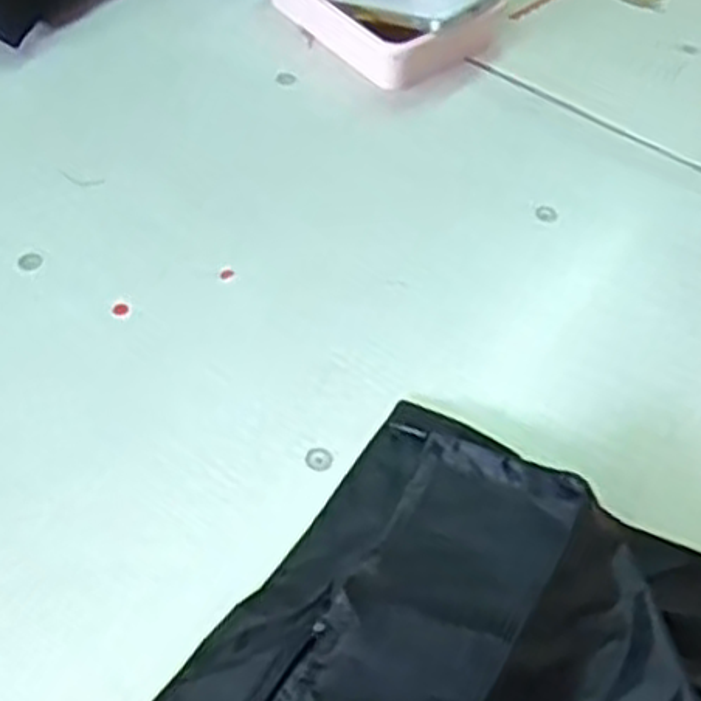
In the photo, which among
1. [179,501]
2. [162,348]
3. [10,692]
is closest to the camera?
[10,692]

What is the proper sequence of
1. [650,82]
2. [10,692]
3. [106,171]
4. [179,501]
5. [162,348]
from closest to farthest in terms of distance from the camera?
[10,692], [179,501], [162,348], [106,171], [650,82]

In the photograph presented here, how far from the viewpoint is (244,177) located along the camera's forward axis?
0.67m

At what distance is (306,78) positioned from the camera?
0.74 meters

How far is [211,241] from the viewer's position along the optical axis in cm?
64.1

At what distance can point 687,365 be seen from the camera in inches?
23.41

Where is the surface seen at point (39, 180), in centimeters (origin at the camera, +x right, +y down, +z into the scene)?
(-20.0, -10.9, 66.8)

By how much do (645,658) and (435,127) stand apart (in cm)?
39.6

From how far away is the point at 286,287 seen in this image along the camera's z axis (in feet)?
2.05

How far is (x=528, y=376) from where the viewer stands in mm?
586

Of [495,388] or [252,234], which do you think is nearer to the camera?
[495,388]

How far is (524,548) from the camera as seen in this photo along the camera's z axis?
19.54 inches

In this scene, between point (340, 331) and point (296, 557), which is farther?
point (340, 331)

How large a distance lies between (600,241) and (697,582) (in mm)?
244

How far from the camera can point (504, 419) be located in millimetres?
564

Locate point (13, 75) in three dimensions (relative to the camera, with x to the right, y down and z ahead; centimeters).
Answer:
(-23.8, -19.4, 73.0)

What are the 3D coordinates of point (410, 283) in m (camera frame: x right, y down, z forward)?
(0.037, -0.042, 0.634)

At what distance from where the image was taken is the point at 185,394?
1.877ft

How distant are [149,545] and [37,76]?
0.38m

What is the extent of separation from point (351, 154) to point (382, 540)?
29.3cm

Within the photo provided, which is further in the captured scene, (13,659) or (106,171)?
(106,171)

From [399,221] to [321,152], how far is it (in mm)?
75

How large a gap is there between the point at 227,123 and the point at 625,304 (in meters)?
0.30
